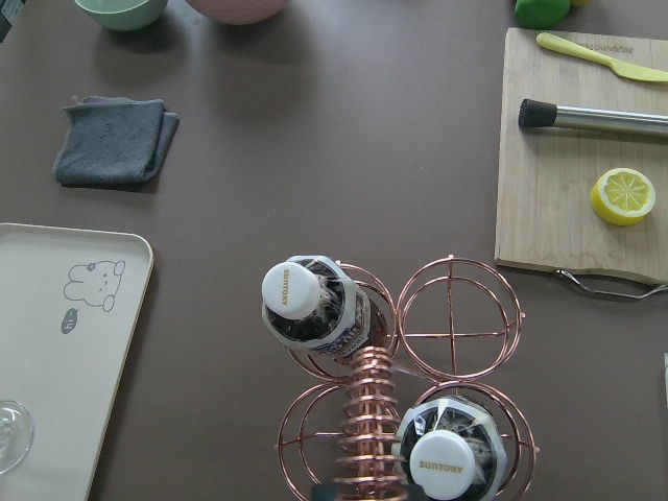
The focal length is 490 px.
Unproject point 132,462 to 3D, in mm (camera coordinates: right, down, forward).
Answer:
(-195, 202, 467)

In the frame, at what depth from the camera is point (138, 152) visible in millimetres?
592

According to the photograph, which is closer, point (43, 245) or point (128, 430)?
point (128, 430)

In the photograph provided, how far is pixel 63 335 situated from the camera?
0.52 m

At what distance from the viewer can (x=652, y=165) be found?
1.770 ft

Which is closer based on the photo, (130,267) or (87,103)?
(130,267)

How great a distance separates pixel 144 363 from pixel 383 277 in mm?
266

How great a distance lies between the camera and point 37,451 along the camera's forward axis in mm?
475

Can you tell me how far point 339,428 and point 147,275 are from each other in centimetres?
26.3

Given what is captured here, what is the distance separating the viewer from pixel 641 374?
47.0 cm

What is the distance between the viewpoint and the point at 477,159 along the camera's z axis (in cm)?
57.4

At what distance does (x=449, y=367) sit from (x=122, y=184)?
435 mm

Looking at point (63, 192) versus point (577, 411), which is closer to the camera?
point (577, 411)

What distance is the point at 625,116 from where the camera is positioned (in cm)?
53.7

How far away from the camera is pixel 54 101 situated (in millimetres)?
649

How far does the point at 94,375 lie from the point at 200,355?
4.38 inches

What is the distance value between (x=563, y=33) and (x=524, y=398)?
0.46 meters

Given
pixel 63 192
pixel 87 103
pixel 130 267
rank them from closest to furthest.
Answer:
1. pixel 130 267
2. pixel 63 192
3. pixel 87 103

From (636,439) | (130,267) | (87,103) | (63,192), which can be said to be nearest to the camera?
(636,439)

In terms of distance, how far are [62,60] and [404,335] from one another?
60.3cm

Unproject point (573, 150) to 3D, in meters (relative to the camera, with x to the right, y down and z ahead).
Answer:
(0.272, -0.117, 0.552)

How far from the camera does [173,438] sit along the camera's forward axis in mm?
474

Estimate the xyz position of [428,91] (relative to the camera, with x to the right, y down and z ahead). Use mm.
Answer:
(119, -206, 618)
